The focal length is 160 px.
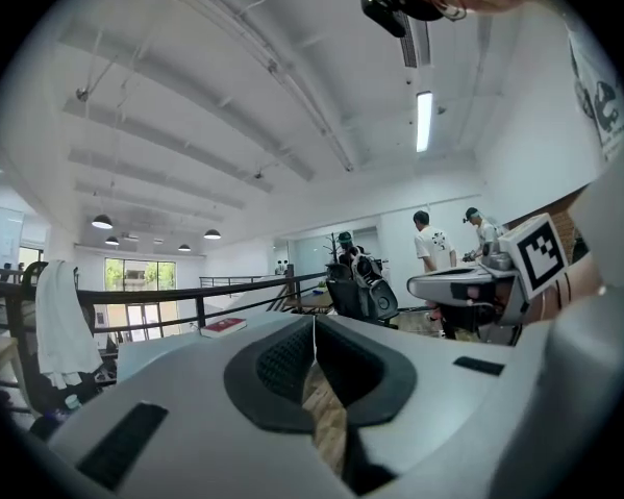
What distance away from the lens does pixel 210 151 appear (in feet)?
9.200

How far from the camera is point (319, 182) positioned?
4224 millimetres

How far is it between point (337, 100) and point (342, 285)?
2754mm

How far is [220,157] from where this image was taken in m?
3.077

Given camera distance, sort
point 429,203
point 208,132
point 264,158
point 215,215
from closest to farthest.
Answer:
point 208,132, point 429,203, point 264,158, point 215,215

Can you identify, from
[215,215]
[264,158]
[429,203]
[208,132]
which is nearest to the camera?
[208,132]

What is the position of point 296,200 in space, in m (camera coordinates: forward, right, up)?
(4.575, -0.473, 1.474)

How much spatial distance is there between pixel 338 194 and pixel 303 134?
173.4 centimetres

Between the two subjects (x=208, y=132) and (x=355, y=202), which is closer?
(x=208, y=132)

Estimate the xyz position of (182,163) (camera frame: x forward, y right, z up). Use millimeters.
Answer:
(2828, -3104, 2030)

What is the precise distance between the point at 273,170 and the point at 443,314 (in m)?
4.468

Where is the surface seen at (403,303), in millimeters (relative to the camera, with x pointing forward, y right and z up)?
(3113, 2025, -1223)

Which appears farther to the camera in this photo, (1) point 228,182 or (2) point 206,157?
(1) point 228,182

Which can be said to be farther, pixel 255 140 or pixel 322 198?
pixel 322 198

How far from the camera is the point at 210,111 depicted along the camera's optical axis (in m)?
1.647

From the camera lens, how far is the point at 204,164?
291.0cm

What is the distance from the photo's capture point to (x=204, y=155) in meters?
2.843

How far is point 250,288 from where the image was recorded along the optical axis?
1546 mm

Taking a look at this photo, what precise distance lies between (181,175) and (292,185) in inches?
126.28

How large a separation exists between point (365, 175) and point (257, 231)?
150.90 inches

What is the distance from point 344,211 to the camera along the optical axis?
3.864 meters

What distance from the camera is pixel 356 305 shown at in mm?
1286

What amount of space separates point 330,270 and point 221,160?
375.1 cm
